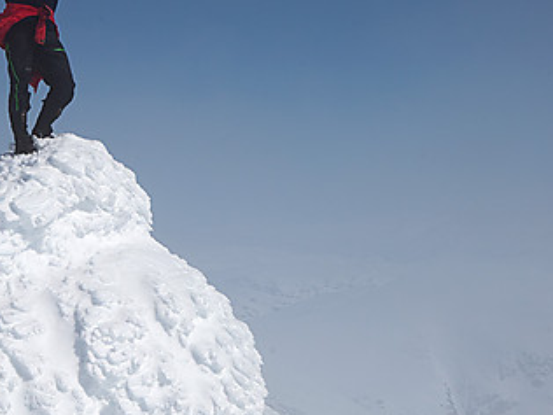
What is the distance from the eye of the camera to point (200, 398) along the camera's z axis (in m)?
5.31

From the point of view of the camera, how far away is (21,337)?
4832 millimetres

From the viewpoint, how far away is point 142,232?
6434 millimetres

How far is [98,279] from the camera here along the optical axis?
5.40 m

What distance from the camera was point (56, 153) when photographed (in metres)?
5.91

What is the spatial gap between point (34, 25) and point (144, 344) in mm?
2998

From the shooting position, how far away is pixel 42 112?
6.25 meters

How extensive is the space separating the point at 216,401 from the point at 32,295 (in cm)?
177

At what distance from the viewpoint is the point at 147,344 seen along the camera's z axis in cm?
523

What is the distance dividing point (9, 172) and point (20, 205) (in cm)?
56

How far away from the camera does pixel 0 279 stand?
5.29 m

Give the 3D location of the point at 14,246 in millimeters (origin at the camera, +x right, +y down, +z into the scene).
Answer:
(-2278, 329, 5361)

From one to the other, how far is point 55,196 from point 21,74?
48.5 inches

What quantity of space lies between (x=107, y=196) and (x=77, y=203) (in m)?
0.32

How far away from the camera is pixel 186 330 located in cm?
549

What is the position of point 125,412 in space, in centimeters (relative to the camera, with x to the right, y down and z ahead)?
(-119, 159, 491)

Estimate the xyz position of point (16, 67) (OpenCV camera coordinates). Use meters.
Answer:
(-2.41, -1.29, 5.78)
